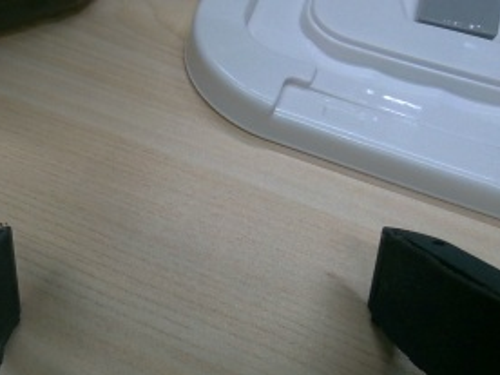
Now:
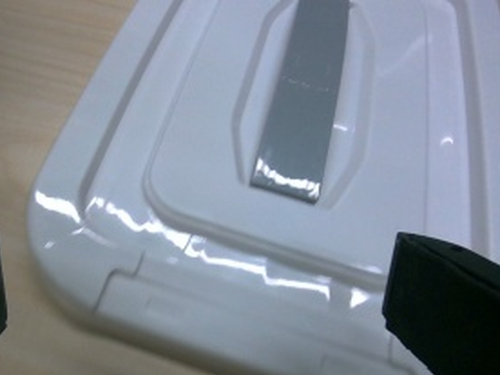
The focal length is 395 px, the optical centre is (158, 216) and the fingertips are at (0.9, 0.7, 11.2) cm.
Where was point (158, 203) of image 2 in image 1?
[323, 31]
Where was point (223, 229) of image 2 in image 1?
[396, 55]
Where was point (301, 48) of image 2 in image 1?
out of view
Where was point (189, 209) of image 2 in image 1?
[358, 36]
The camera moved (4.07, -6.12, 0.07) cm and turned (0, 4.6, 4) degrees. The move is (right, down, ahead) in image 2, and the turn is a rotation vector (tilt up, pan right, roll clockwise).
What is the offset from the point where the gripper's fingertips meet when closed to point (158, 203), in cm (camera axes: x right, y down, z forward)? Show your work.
Match in image 1: (323, 31)
Lens distortion: small
Corrected for the turn = (323, 31) rotated by (0, -4.6, -4) degrees = (274, 27)
Parallax in y = 27 - 203 = -176 px
Pixels from centre = 27 - 216 = -189 px
Depth = (focal length * move down - pixels from centre * move ahead) / parallax = (395 * (-6.12) - (-189) * 0.07) / (-176) = (-2417.4 - (-13.23)) / (-176) = -2404.17 / (-176) = 13.7 cm
Right of the camera = (x - centre x) * depth / focal length = (158 - 158) * 13.7 / 395 = 0.0 cm
Down from the camera = (y - centre y) * depth / focal length = (203 - 216) * 13.7 / 395 = -0.5 cm
From the fingertips = (right, down, depth) - fingertips = (0.0, -0.5, 13.7) - (0.9, 0.7, 11.2) = (-0.9, -1.2, 2.5) cm
Between the fingers? no
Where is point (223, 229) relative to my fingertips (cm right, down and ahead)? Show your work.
Match in image 1: (396, 55)
Lens distortion: small
Corrected for the turn = (396, 55) rotated by (0, -4.6, -4) degrees = (344, 47)
Parallax in y = 47 - 229 = -182 px
Pixels from centre = 47 - 216 = -169 px
Depth = (focal length * move down - pixels from centre * move ahead) / parallax = (395 * (-6.12) - (-169) * 0.07) / (-182) = (-2417.4 - (-11.83)) / (-182) = -2405.57 / (-182) = 13.2 cm
Right of the camera = (x - centre x) * depth / focal length = (223 - 158) * 13.2 / 395 = 2.2 cm
Down from the camera = (y - centre y) * depth / focal length = (229 - 216) * 13.2 / 395 = 0.4 cm
From the fingertips = (right, down, depth) - fingertips = (2.2, 0.4, 13.2) - (0.9, 0.7, 11.2) = (1.3, -0.3, 2.0) cm
Between the fingers? no
